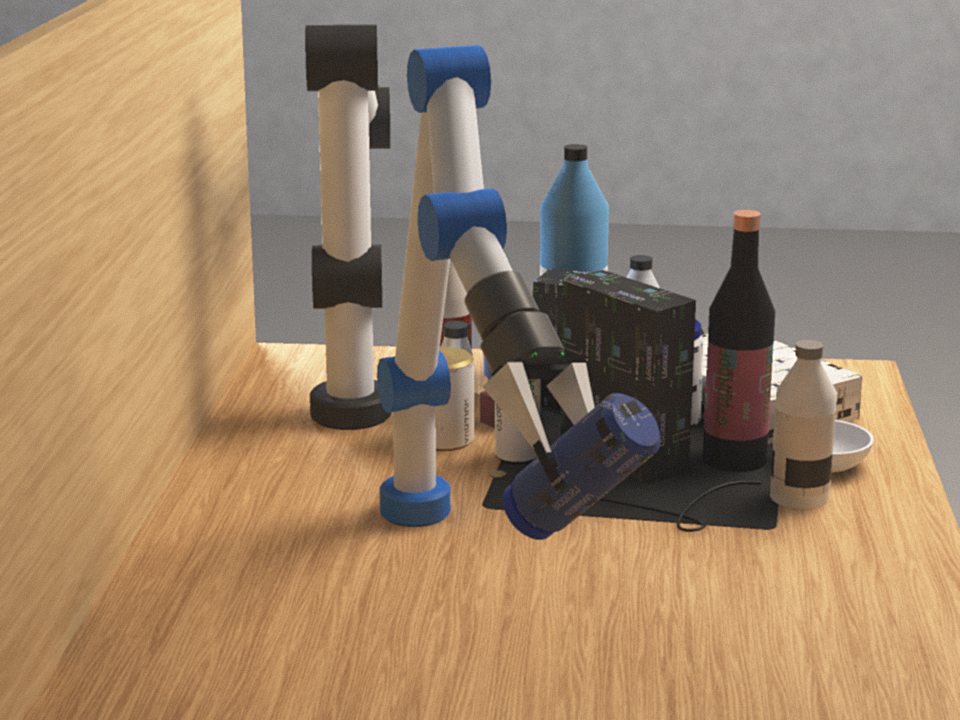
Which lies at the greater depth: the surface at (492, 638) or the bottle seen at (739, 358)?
The bottle seen at (739, 358).
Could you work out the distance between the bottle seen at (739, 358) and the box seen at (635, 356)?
Approximately 0.12 metres.
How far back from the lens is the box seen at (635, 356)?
Approximately 2.06 metres.
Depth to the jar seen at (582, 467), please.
Approximately 1.50 metres.
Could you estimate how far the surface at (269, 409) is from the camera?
Approximately 2.31 metres.
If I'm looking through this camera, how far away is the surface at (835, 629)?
Approximately 1.76 metres.
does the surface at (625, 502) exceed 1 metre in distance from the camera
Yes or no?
Yes.
